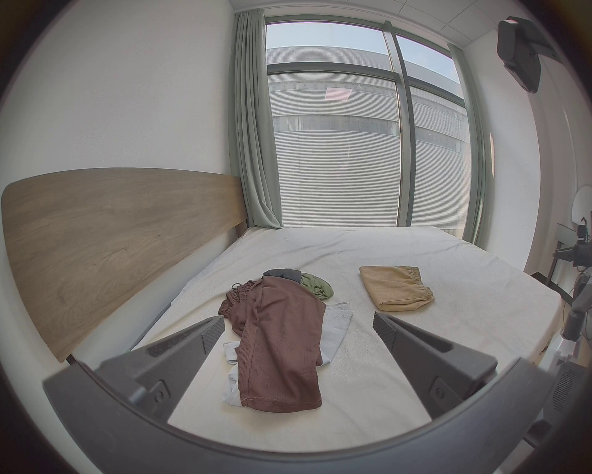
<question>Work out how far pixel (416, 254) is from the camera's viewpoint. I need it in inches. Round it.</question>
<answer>Its depth is about 32 in.</answer>
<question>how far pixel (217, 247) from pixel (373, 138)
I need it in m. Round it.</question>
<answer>Roughly 1.70 m in a straight line.</answer>
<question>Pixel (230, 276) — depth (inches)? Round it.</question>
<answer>Depth: 25 in.</answer>
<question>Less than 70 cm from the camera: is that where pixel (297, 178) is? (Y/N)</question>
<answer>N</answer>
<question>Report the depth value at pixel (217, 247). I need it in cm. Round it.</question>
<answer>95 cm or so.</answer>
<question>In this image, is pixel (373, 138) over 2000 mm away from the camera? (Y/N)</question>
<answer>N</answer>
